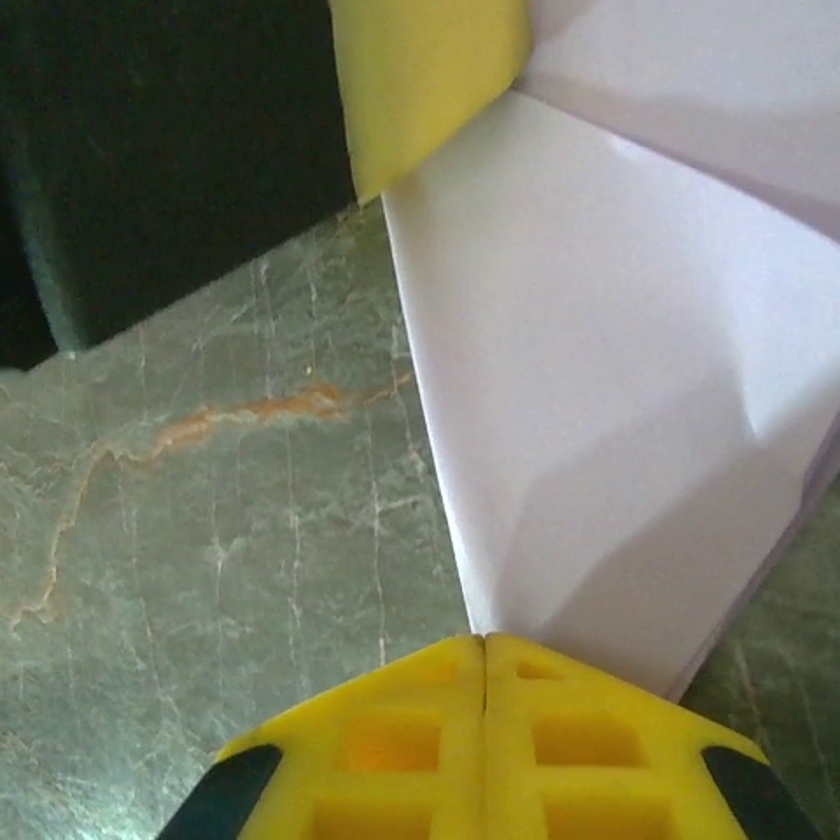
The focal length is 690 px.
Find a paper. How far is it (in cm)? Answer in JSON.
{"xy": [641, 342], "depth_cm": 8.6}
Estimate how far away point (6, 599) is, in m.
0.171
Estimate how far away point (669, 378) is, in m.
0.084
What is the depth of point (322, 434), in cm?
11.5
